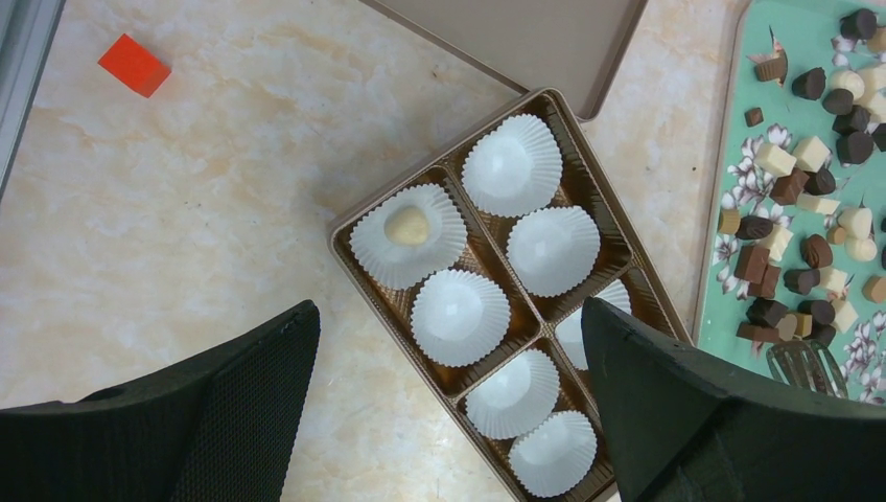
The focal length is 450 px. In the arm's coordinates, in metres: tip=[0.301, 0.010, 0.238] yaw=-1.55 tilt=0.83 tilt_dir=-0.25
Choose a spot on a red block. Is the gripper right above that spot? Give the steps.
Red block: at (134, 65)
Spot straight below the gripper: (376, 257)
Error right in the picture ≈ -0.152 m
Error up in the picture ≈ 0.126 m
Picture right, in the arm's axes = (cos(yaw), sin(yaw)) = (cos(-1.55), sin(-1.55)) = (0.021, -1.000)
Picture up, in the arm's axes = (-sin(yaw), cos(yaw)) = (1.000, 0.021)
Move = error right × picture right + error up × picture up = -0.152 × (0.021, -1.000) + 0.126 × (1.000, 0.021) = (0.123, 0.155) m
Target = tip + move = (0.301, 0.010) + (0.123, 0.155) = (0.424, 0.165) m
Distance to move = √(0.123² + 0.155²) = 0.198 m
Lined up (within 0.02 m)? 0.198 ≥ 0.02, so no
